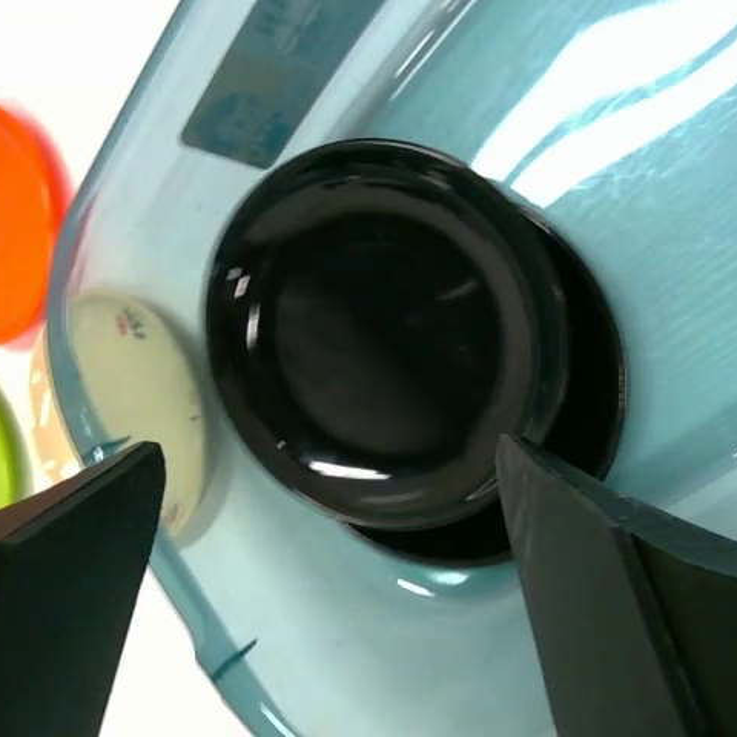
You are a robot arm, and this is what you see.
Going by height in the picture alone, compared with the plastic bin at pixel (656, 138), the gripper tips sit lower.
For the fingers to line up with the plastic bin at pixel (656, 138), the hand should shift 10.8cm to the right.
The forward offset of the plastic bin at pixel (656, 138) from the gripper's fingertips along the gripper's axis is 10.8cm.
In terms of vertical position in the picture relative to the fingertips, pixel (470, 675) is further down.
